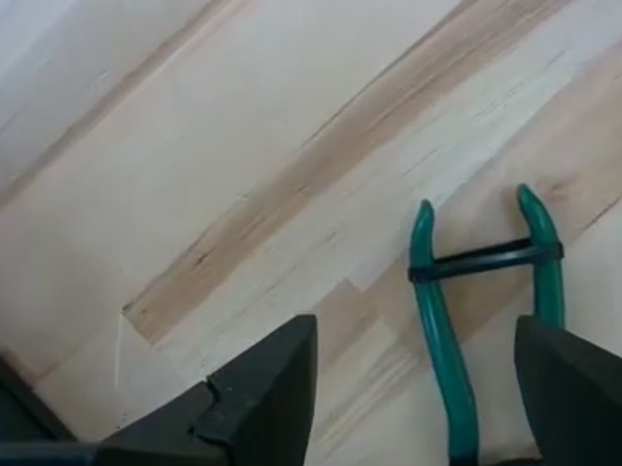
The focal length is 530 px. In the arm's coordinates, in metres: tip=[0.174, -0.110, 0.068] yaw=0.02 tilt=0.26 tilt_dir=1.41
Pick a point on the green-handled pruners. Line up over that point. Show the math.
Green-handled pruners: pixel (444, 355)
Where the gripper would land: (391, 282)
Offset right in the image ≈ 0.017 m
Offset up in the image ≈ -0.022 m
Image right, in the arm's axes = (cos(yaw), sin(yaw)) = (cos(0.02), sin(0.02)) = (1.000, 0.020)
Image up, in the arm's axes = (-sin(yaw), cos(yaw)) = (-0.020, 1.000)
Move = offset right × image right + offset up × image up = 0.017 × (1.000, 0.020) + (-0.022) × (-0.020, 1.000) = (0.017, -0.022) m
New position = tip + move = (0.174, -0.110) + (0.017, -0.022) = (0.191, -0.132) m
Distance to move = √(0.017² + (-0.022)²) = 0.028 m
Already lined up (within 0.02 m)? 0.028 ≥ 0.02, so no
